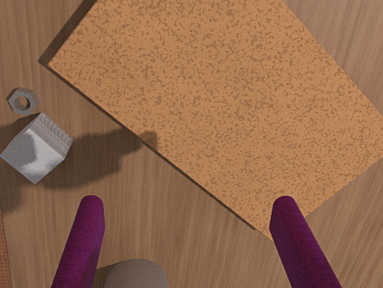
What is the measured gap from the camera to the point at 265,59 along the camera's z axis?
222mm

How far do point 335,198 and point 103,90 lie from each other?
0.21 metres

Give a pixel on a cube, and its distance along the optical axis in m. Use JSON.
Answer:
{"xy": [38, 148], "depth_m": 0.227}

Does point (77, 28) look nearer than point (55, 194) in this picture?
Yes

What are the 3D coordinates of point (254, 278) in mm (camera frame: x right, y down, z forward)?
(59, 126, 338)

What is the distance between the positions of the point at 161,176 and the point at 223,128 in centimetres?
7.0

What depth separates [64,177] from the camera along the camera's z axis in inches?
10.69

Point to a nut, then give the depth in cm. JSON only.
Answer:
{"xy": [20, 107], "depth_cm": 23.9}

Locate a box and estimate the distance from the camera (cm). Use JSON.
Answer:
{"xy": [225, 85], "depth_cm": 22.7}

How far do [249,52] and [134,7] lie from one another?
7.3cm

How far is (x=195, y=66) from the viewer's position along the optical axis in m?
0.22

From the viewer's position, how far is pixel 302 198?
272mm

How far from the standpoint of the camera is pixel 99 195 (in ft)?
0.93

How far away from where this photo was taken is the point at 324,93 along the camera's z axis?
9.29 inches

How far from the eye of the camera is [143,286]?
28.3cm

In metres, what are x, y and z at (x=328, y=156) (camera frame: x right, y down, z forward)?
(0.097, 0.009, 0.258)

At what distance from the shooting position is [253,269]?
333mm

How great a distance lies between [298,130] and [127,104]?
0.12 m
